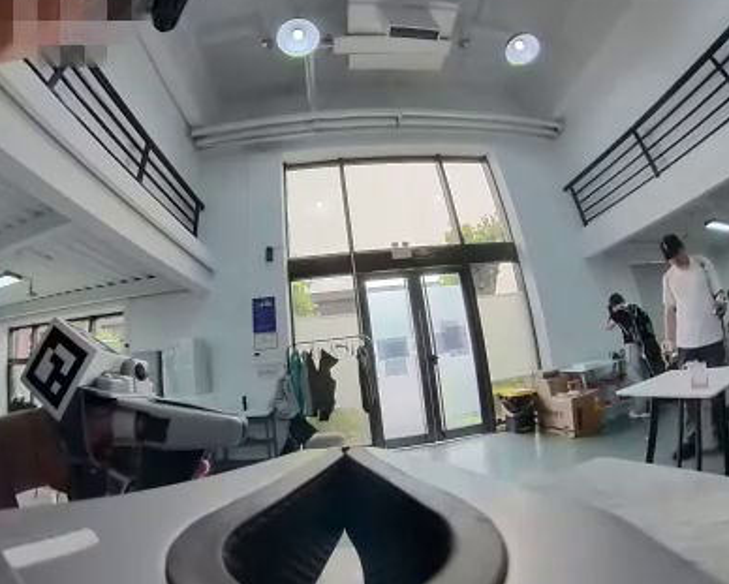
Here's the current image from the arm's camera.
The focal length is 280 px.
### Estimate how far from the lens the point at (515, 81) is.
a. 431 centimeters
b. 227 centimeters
a. 431 centimeters

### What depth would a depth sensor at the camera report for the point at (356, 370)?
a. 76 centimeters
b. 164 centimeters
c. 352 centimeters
c. 352 centimeters

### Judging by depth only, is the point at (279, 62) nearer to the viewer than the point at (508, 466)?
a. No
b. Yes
a. No

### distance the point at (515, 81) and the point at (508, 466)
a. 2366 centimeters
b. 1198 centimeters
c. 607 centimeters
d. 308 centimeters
c. 607 centimeters

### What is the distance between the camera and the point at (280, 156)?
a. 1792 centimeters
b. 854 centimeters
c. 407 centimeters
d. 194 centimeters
c. 407 centimeters

